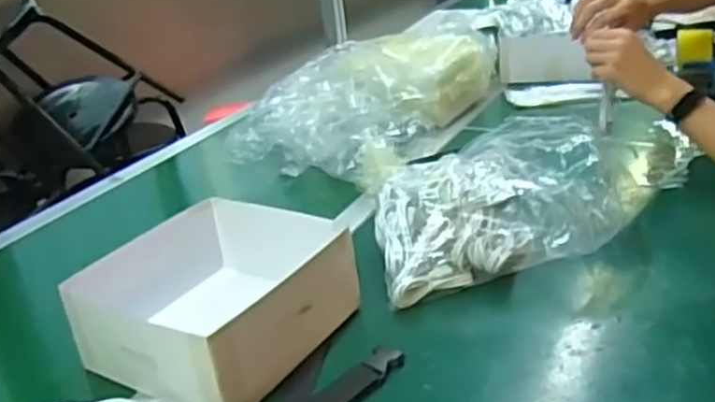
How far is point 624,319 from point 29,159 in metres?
1.57

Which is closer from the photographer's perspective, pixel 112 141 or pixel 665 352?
pixel 665 352

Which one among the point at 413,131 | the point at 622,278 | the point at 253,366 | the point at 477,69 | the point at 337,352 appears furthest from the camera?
the point at 477,69

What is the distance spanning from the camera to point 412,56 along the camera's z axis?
1.24 metres

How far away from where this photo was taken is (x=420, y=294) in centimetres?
74.8

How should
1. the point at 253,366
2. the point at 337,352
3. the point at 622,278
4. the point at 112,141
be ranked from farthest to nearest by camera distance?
1. the point at 112,141
2. the point at 622,278
3. the point at 337,352
4. the point at 253,366

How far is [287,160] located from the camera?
1.15 metres

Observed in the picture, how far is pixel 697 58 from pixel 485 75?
0.37 meters

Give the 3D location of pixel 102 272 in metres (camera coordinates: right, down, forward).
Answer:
(-0.256, 0.071, 0.724)

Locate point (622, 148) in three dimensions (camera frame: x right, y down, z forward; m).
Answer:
(0.398, -0.080, 1.043)

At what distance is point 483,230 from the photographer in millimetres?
777

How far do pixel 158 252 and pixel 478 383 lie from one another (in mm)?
378

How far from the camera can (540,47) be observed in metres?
1.38

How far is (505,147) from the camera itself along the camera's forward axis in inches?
34.82

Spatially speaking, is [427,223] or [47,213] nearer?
[427,223]

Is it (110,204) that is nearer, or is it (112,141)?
(110,204)

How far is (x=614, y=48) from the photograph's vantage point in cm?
94.1

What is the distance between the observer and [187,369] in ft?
1.99

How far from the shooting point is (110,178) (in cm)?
118.4

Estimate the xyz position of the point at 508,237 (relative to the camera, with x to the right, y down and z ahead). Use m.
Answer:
(0.172, 0.041, 0.795)

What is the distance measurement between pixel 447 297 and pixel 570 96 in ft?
2.19

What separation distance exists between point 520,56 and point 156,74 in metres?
1.54

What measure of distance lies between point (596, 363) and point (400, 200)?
11.14 inches
